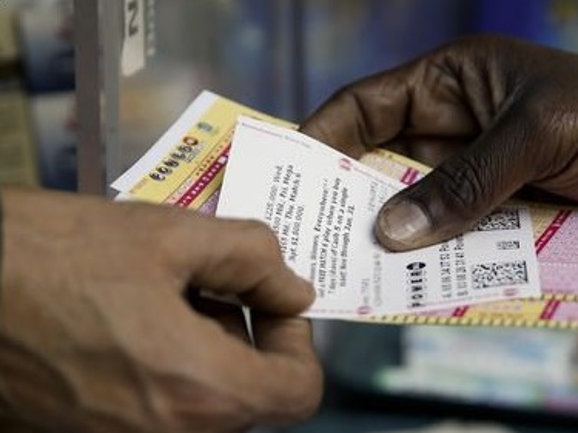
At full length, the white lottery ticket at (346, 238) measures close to 11.0 cm.
